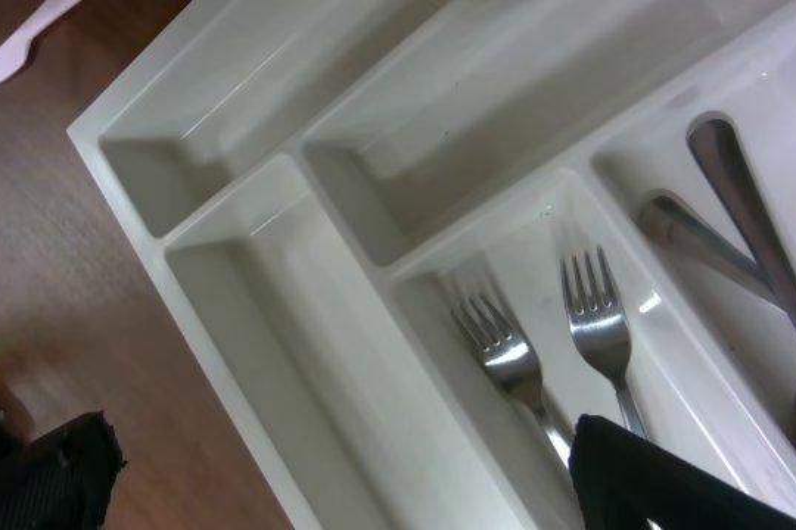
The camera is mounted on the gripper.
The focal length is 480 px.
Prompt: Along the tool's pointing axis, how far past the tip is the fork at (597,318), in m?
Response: 0.136m more.

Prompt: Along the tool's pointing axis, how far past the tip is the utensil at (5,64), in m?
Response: 0.320m more.

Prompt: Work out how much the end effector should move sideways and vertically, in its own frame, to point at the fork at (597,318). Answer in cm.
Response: Shift 13.0cm to the right and 5.4cm down.

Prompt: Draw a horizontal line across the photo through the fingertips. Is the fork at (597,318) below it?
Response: No.

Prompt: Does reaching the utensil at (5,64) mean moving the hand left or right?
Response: The utensil at (5,64)? left.

